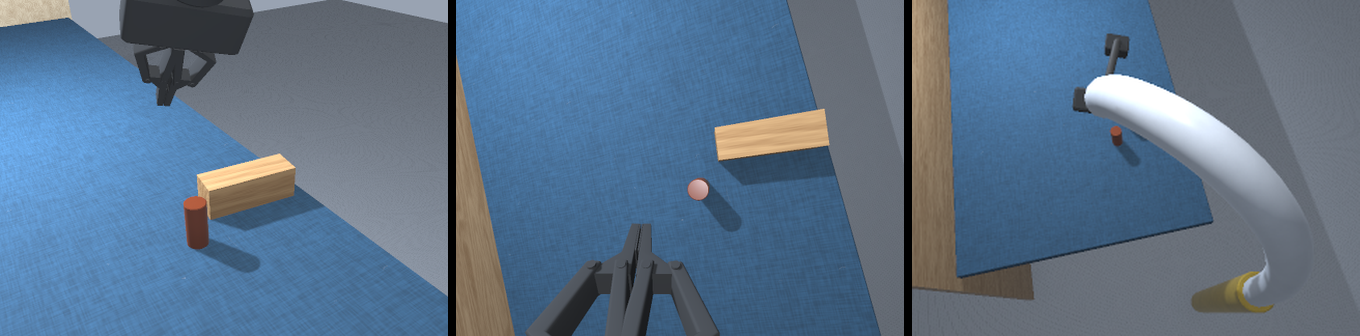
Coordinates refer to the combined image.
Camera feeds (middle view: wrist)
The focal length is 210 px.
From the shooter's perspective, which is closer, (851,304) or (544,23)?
(851,304)

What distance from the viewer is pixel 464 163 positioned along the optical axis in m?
0.437

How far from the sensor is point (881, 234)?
108.5 cm

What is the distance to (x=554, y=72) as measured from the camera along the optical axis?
383mm

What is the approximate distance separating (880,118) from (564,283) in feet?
4.877

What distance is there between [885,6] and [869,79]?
35.3cm

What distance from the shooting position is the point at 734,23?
0.335m

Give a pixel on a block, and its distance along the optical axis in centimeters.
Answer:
[772,135], 27.8 centimeters

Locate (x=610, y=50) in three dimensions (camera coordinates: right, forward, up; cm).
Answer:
(-12.6, 36.6, 21.0)

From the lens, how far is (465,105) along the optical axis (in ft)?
1.546

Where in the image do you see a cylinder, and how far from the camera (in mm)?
(698, 188), 276 mm

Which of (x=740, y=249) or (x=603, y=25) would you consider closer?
(x=740, y=249)

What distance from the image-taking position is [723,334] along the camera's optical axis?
32.9cm

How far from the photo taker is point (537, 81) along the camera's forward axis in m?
0.389

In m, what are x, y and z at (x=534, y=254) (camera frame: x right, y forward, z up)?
(-0.292, 0.385, -0.174)

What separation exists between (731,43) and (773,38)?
0.195 feet

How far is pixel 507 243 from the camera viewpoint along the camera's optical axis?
0.396 meters

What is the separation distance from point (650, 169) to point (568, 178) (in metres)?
0.164
